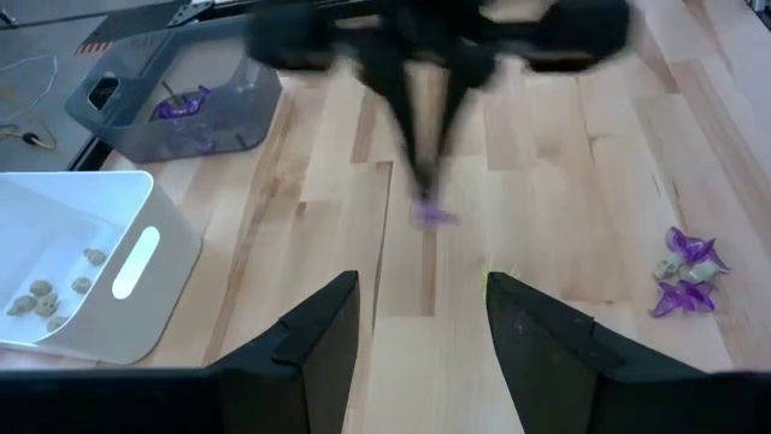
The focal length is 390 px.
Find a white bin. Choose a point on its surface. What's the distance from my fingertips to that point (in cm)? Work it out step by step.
Where the fingertips would meet: pixel (425, 288), depth ≈ 11.0 cm
White bin: pixel (70, 211), depth ≈ 37.4 cm
Ahead = object depth − fingertip depth = 37.4 − 11.0 = 26.4 cm
Right of the fingertips ≈ -31.9 cm
Down from the fingertips ≈ -2.8 cm
Straight-line distance = √(ahead² + right² + down²) = √(26.4² + (-31.9)² + (-2.8)²) = 41.5 cm
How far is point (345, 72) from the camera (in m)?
0.471
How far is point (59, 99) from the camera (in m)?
2.397
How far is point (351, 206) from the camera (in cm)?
35.1
